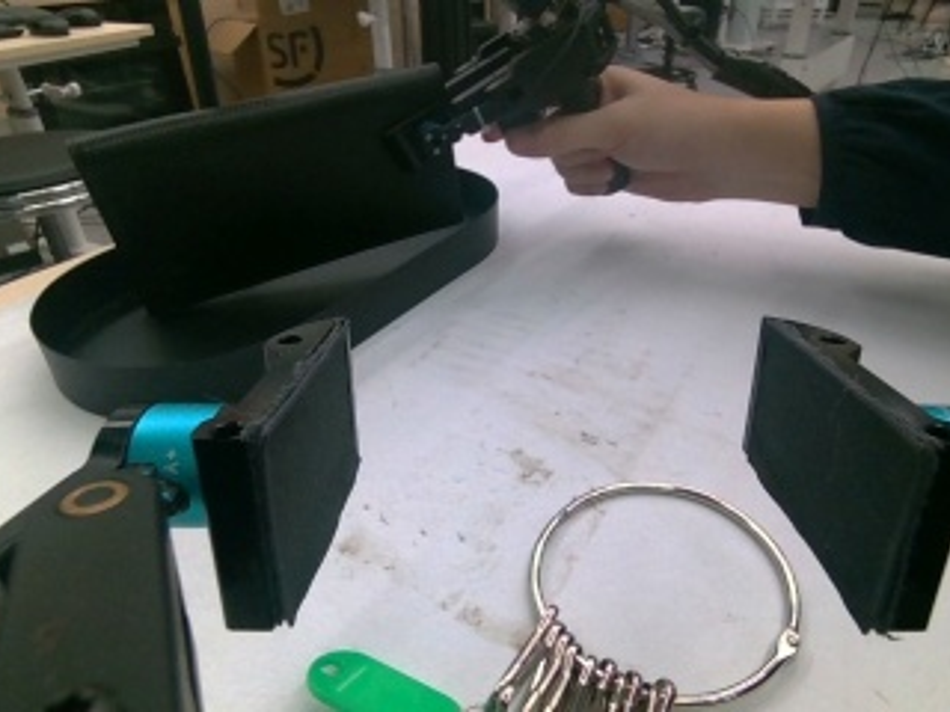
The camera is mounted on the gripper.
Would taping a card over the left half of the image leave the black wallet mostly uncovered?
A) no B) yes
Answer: A) no
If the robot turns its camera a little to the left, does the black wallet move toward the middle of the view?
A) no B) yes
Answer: B) yes
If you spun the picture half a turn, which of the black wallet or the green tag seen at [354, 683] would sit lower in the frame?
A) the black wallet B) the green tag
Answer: A) the black wallet
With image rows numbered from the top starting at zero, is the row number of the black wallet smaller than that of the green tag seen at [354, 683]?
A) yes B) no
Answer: A) yes
